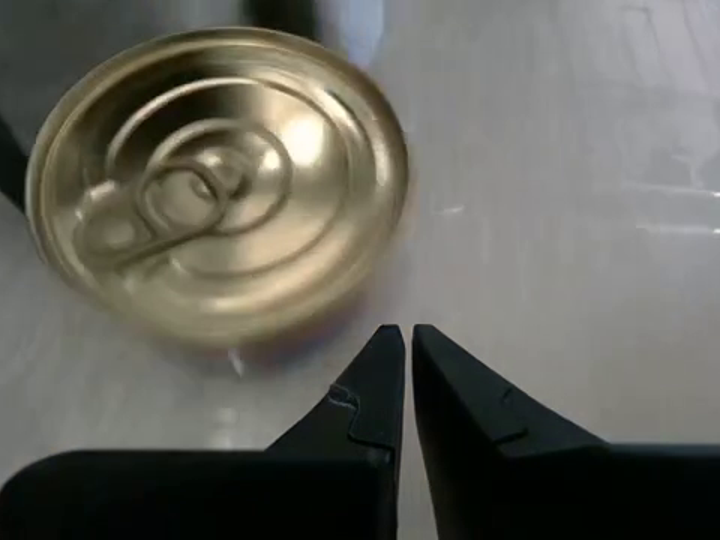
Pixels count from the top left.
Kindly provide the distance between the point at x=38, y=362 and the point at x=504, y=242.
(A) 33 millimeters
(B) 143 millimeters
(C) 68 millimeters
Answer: (B)
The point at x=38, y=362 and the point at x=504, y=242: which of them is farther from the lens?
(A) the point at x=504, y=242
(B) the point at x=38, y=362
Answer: (A)
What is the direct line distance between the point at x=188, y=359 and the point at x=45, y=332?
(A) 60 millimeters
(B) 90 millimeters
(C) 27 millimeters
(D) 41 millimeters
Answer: (D)
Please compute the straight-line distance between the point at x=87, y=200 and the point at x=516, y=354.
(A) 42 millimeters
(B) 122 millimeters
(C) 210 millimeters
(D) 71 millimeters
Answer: (B)
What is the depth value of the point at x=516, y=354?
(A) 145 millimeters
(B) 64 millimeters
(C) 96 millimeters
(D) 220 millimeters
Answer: (A)
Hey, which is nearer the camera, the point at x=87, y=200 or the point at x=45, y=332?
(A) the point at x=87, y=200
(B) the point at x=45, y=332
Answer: (A)
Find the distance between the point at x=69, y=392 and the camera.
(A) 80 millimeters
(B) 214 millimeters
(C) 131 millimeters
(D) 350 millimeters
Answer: (C)
